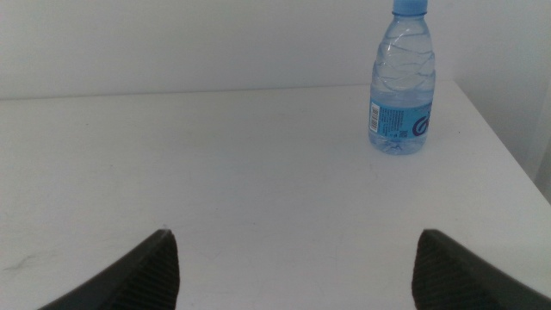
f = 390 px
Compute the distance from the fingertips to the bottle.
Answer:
32.5 centimeters
